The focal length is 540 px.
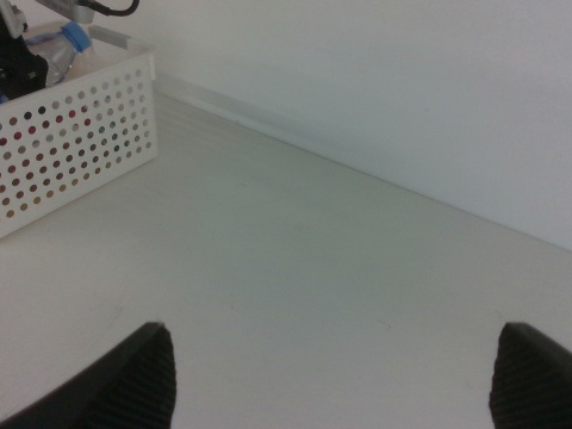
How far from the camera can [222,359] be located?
18.37 inches

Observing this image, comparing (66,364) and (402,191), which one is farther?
(402,191)

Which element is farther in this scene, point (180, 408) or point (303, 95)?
point (303, 95)

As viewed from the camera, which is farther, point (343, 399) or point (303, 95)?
point (303, 95)

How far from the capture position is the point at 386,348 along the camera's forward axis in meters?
0.470

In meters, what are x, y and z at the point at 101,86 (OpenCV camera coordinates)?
(-0.202, -0.141, 0.605)

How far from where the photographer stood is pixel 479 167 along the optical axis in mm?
592

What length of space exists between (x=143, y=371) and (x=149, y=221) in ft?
1.766

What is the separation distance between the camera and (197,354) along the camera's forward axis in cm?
47.1

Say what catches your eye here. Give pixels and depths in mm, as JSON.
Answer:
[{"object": "basket", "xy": [48, 148], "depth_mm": 583}]

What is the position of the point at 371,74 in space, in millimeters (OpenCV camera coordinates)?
(99, -162, 622)

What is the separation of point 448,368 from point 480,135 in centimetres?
25.6

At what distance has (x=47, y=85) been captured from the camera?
0.582 metres

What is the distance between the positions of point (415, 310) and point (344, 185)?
0.218m

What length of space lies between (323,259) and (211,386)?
18.3cm

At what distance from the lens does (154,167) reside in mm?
714

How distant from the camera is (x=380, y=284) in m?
0.535

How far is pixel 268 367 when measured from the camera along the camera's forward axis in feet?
1.501
